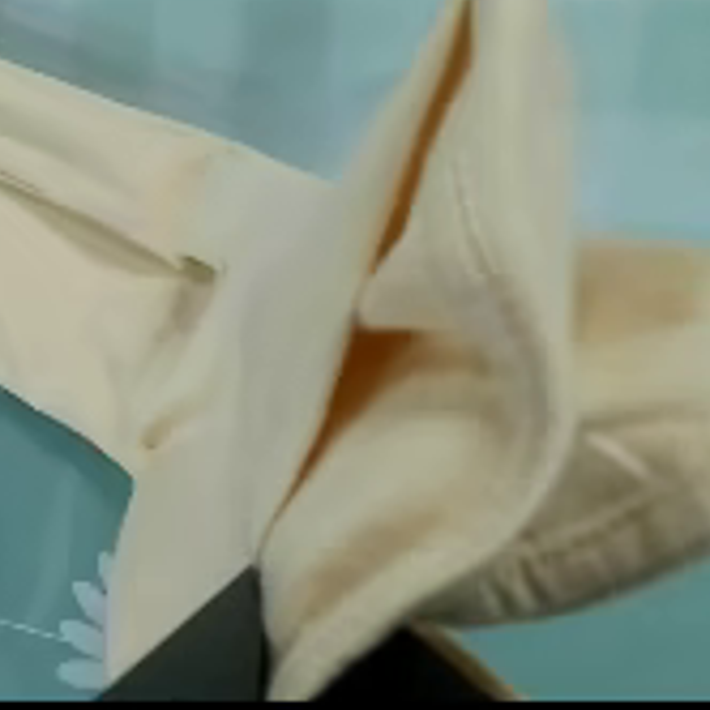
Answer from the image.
Q1. Not the pixel distance, the real one: how far is the point at (327, 49) from the point at (348, 96)?
[1] 0.021 meters
[2] 0.031 meters
A1. 1

Q2. Not the pixel distance, the real one: how far is the point at (250, 57) from the point at (100, 468)?
[1] 0.109 meters
[2] 0.187 meters
A2. 2

Q3. Not the pixel distance, the real one: how far is the point at (109, 19) from the point at (62, 498)?
[1] 1.069 meters
[2] 0.362 meters
[3] 0.211 meters
[4] 0.622 meters
A3. 3

Q4. For this image, determine the depth of the point at (91, 566).
[1] 0.435 meters
[2] 0.835 meters
A4. 1

